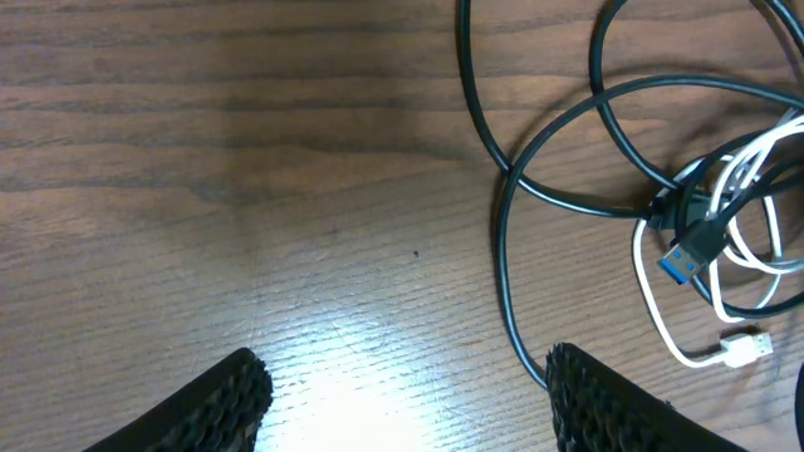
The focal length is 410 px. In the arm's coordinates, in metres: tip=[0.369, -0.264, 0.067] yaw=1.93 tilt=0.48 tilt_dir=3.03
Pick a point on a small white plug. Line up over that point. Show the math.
Small white plug: pixel (746, 347)
Going straight down, the gripper lands at: (360, 304)
Gap right in the picture: about 0.200 m
Gap up in the picture: about -0.029 m
Picture right, in the arm's axes = (cos(yaw), sin(yaw)) = (cos(1.93), sin(1.93)) = (-0.352, 0.936)
Picture up, in the arm's axes = (-sin(yaw), cos(yaw)) = (-0.936, -0.352)
Move = gap right * picture right + gap up * picture up = 0.200 * (-0.352, 0.936) + (-0.029) * (-0.936, -0.352) = (-0.043, 0.197) m
Goal = tip + move = (0.369, -0.264) + (-0.043, 0.197) = (0.326, -0.067) m
Length of the move = sqrt((-0.043)^2 + 0.197^2) = 0.202 m
Lined up to begin with (within 0.02 m)? 0.202 >= 0.02, so no
